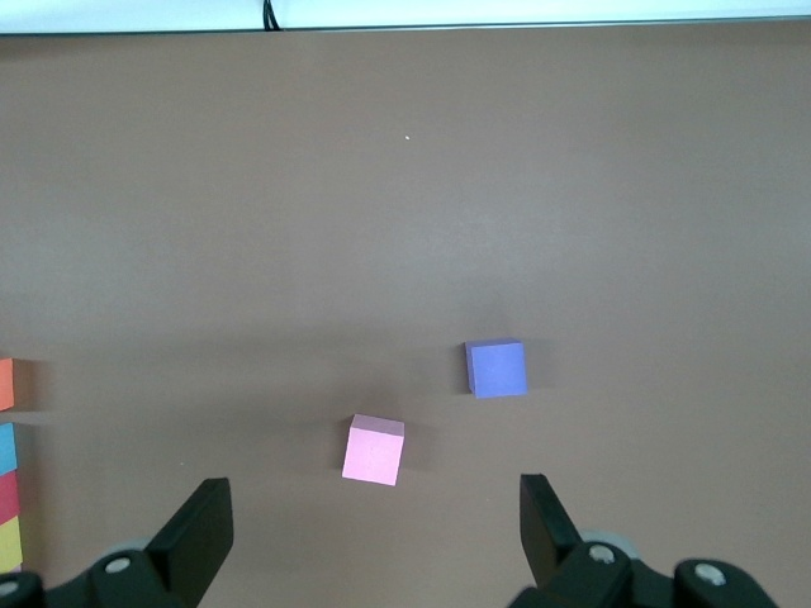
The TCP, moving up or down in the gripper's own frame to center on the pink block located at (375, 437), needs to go 13.9 cm down.
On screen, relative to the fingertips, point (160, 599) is lower.
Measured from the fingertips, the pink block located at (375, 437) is 41.5 cm away.
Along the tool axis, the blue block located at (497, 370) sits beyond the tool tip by 39.0 cm.
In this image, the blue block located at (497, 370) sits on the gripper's right.
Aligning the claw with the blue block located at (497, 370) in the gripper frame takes 11.5 cm right and 5.9 cm down.
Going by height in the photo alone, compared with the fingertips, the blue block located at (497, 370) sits higher.
